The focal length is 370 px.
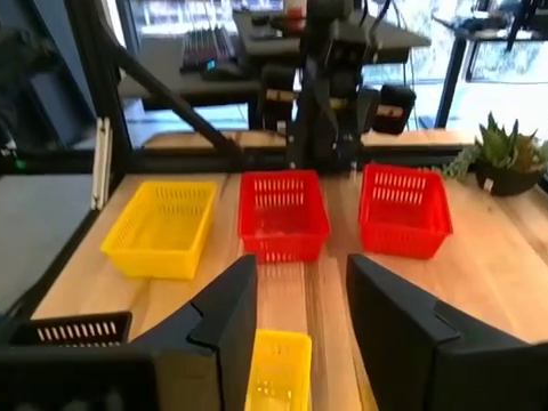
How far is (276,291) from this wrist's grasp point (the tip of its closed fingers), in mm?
341

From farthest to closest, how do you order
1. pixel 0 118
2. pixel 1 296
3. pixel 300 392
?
pixel 1 296
pixel 0 118
pixel 300 392

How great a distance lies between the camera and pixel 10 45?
69.0 centimetres

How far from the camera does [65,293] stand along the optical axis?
0.439m

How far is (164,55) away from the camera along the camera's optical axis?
43.84 inches

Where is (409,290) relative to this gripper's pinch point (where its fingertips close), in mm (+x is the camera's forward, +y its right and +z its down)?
(-28, 20, 0)

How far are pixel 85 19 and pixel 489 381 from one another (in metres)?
0.620

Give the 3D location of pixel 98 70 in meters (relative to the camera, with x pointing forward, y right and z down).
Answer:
(0.558, -0.267, -0.206)

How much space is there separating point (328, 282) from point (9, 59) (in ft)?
2.302

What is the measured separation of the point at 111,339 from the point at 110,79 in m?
0.401

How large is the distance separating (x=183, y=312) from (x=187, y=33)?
4.442 ft

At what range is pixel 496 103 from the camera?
9.743 feet

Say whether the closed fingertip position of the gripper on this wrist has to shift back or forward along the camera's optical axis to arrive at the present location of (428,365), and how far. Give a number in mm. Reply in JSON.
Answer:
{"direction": "back", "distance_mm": 47}

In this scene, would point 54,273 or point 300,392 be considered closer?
point 300,392

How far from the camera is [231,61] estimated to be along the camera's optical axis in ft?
3.089

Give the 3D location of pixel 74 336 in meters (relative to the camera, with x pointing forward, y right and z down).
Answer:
(0.353, -0.193, 0.126)

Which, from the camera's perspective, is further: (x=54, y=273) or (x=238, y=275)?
(x=54, y=273)

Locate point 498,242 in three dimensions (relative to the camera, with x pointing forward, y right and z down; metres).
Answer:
(0.508, 0.308, 0.051)

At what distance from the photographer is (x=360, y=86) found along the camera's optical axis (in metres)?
0.449

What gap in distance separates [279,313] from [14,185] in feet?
7.358

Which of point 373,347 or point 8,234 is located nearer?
point 373,347

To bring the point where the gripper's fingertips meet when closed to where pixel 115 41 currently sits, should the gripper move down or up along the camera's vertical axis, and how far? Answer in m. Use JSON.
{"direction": "up", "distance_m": 0.260}

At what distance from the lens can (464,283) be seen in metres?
0.448

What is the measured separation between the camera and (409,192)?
1.887 ft

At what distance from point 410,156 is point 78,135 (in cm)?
258.4

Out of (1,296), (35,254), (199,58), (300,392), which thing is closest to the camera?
(300,392)

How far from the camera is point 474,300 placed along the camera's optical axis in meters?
0.427
